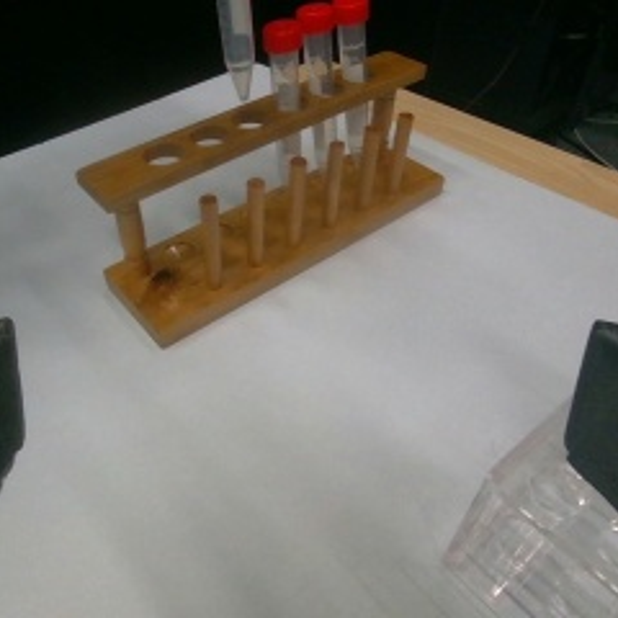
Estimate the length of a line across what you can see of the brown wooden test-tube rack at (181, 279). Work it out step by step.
Real size ~ 19.2 cm
Opposite edges: (125, 256), (405, 144)
Size in the image = sqrt((405 - 125)**2 + (256 - 144)**2) = 302 px
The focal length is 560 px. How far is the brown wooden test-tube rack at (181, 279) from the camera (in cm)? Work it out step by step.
Distance from the camera = focal length * real size / size in the image = 560 * 19.2 / 302 = 35.6 cm
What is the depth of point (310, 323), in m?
0.323
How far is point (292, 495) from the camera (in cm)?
25.0
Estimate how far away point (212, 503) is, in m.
0.249
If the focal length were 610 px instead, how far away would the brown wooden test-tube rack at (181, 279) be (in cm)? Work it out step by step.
Distance from the camera = focal length * real size / size in the image = 610 * 19.2 / 302 = 38.8 cm
